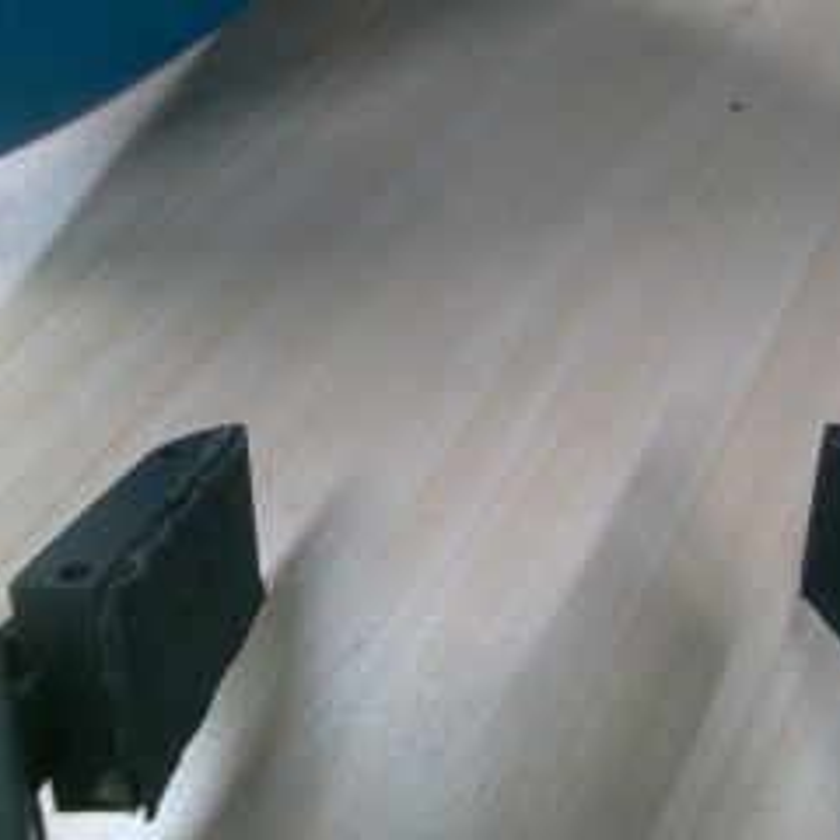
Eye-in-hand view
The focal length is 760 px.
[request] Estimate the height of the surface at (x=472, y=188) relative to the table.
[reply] About 0 mm.
